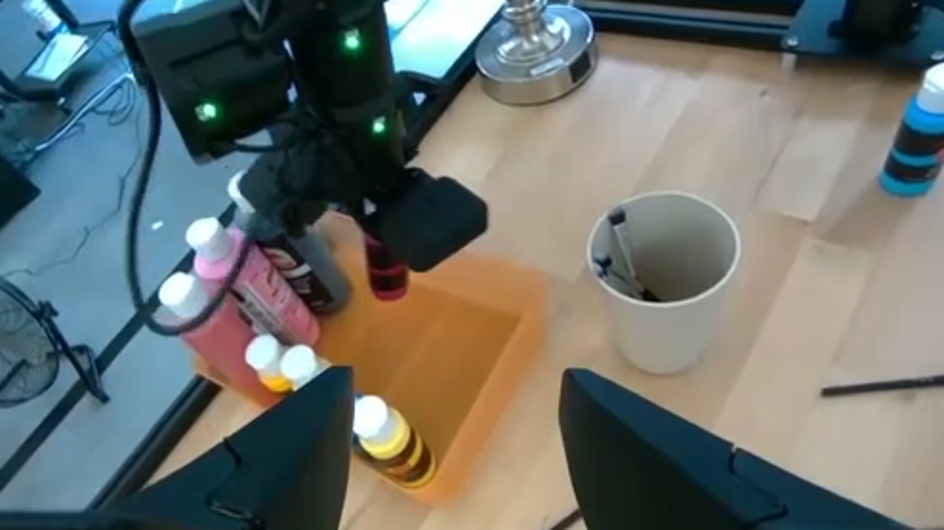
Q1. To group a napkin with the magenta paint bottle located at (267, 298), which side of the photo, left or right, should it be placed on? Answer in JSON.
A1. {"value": "left"}

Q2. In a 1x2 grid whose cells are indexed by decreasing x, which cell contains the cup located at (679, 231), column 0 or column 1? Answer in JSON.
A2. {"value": "column 0"}

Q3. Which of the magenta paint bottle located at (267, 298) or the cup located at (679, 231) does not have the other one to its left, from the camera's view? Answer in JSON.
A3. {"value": "the magenta paint bottle"}

